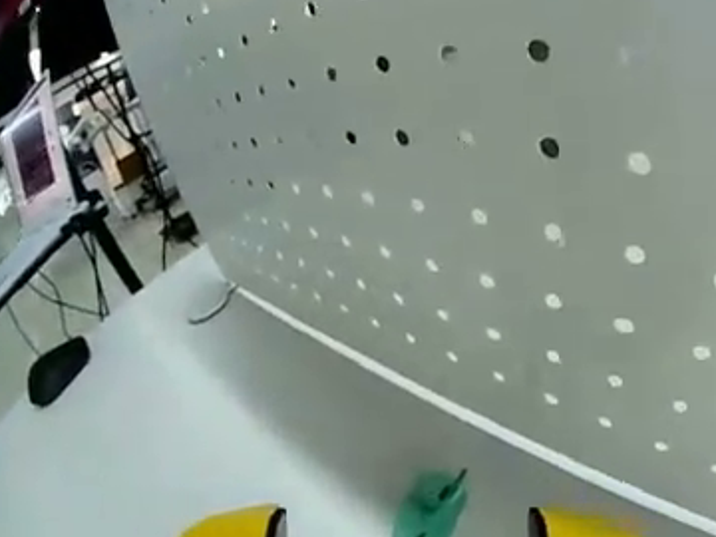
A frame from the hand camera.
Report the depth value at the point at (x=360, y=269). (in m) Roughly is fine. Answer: Its depth is about 0.20 meters.
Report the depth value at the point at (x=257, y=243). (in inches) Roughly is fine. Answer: Roughly 11 inches from the viewpoint.
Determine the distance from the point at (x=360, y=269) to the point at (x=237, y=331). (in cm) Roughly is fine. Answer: It comes to 19 centimeters.
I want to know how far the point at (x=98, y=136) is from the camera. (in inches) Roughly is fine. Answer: Close to 157 inches.
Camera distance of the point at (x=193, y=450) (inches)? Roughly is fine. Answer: Approximately 10 inches.
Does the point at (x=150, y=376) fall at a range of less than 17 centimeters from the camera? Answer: no
